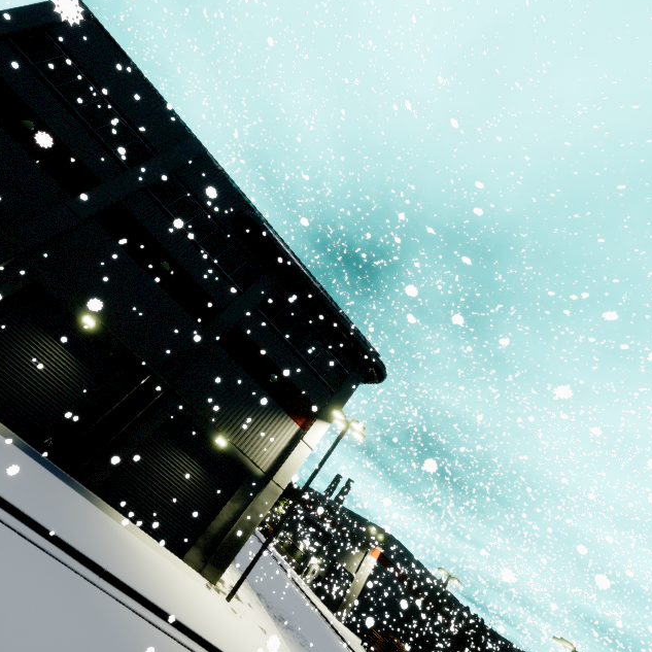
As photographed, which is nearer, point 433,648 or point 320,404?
point 320,404

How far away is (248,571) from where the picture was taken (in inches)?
601

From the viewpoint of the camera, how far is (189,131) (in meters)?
17.9

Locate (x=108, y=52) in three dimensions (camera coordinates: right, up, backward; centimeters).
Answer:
(-1104, 1389, -1660)

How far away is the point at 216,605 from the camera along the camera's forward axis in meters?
13.3

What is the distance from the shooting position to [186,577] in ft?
44.1

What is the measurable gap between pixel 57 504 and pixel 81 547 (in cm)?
209

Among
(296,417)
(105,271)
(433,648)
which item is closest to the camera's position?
(105,271)

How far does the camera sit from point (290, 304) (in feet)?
64.3

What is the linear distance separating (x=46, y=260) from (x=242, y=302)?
334 inches

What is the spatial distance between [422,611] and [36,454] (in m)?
51.0

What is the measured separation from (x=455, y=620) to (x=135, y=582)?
54.7m

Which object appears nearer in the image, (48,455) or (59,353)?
(48,455)

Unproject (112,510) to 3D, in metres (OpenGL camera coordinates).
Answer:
(-8.77, -7.56, -13.54)

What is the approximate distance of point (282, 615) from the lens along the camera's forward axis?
21539 millimetres

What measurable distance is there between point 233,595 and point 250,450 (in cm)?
607

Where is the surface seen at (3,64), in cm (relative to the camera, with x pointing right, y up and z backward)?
(-1414, 1146, -1434)

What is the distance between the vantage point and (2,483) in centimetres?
898

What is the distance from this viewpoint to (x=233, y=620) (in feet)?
43.5

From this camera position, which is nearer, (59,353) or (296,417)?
(59,353)

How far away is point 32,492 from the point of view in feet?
32.1

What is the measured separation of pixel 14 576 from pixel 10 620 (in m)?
1.29

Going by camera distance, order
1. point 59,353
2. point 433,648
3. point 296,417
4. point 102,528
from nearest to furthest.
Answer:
1. point 102,528
2. point 59,353
3. point 296,417
4. point 433,648
